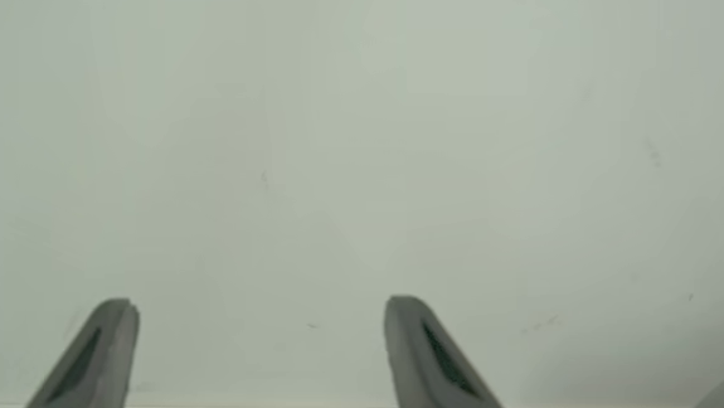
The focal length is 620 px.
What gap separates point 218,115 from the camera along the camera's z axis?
59.9cm

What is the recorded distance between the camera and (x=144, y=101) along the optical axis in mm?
575

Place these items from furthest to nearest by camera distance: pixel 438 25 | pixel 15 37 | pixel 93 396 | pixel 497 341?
1. pixel 497 341
2. pixel 438 25
3. pixel 15 37
4. pixel 93 396

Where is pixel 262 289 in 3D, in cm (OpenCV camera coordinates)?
(-11.1, 9.6, 68.2)

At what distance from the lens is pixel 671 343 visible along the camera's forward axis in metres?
0.868

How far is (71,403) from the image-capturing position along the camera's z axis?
0.242ft

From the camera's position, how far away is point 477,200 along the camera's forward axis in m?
0.711

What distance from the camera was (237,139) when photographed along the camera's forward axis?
0.612 meters

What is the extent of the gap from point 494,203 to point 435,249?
0.266 ft

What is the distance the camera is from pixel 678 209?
0.785 m

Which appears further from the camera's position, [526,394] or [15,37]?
[526,394]

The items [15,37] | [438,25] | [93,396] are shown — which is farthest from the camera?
[438,25]

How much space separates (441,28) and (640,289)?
42.7 centimetres

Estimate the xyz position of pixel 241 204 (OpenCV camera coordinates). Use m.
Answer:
(-0.126, 0.000, 0.638)

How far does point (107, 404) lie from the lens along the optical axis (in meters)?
0.079

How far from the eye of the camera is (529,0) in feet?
2.113

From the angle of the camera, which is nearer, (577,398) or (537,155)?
(537,155)

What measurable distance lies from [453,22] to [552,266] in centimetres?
31.6

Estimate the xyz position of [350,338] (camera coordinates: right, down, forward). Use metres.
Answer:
(-0.013, 0.161, 0.736)

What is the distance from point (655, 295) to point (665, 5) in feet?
1.145

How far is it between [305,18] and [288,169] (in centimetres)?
14.7

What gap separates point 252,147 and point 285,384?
11.95 inches

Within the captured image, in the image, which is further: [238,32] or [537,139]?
[537,139]
